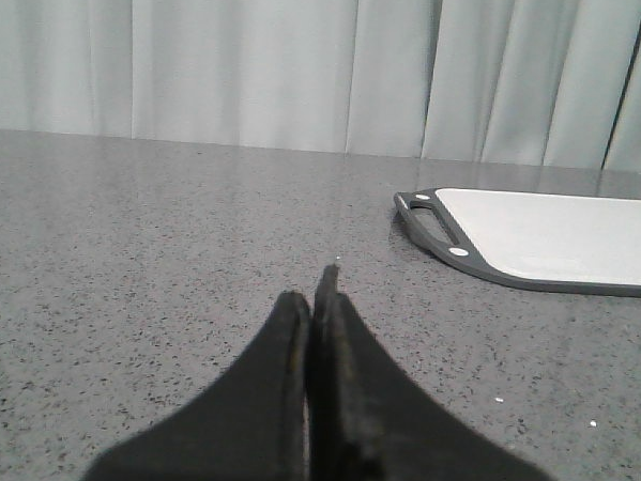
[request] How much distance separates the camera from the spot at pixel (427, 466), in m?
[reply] 0.058 metres.
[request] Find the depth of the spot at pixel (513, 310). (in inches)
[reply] 14.3 inches.
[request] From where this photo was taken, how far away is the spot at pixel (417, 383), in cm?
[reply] 28.1 centimetres.
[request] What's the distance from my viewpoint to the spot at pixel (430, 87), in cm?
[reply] 74.7 centimetres.
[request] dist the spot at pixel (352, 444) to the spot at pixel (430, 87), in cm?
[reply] 74.0 centimetres.
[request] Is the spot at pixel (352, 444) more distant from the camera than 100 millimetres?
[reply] Nope.
